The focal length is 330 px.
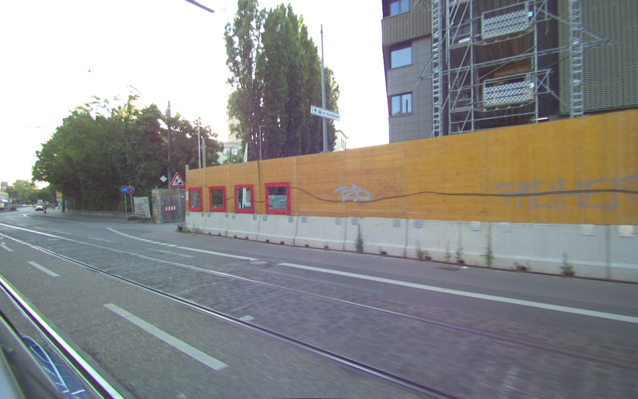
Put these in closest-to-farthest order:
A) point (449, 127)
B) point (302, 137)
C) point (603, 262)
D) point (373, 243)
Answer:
point (603, 262), point (373, 243), point (449, 127), point (302, 137)

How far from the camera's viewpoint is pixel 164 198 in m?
25.6

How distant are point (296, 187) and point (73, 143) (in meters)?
40.7

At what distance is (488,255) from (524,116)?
12.8m

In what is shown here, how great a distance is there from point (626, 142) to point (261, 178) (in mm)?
9999

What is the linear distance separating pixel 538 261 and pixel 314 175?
21.0 ft

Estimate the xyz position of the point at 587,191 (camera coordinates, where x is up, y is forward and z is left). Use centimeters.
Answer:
(12, 629, -520)

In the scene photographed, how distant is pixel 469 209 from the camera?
7716 mm

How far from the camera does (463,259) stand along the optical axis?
7670 mm

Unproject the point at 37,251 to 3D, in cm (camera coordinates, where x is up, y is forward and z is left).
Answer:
(-175, 1127, 941)

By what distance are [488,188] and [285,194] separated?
6.34m

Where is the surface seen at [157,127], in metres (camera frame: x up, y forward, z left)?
(5.90, 28.32, 13.37)

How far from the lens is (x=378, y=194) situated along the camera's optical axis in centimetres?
932

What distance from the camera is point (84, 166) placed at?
34606 mm

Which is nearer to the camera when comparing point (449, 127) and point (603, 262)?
point (603, 262)

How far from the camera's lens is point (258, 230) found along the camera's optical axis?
12570 mm

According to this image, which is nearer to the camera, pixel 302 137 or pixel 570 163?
pixel 570 163

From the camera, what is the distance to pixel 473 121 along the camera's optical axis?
18.1m

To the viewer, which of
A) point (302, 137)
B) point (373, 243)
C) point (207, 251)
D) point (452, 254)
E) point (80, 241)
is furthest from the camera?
point (302, 137)

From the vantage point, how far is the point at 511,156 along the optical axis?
704 cm

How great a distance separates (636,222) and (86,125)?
39.6 metres

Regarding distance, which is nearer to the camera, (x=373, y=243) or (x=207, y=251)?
(x=373, y=243)

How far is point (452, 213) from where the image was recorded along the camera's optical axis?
797cm
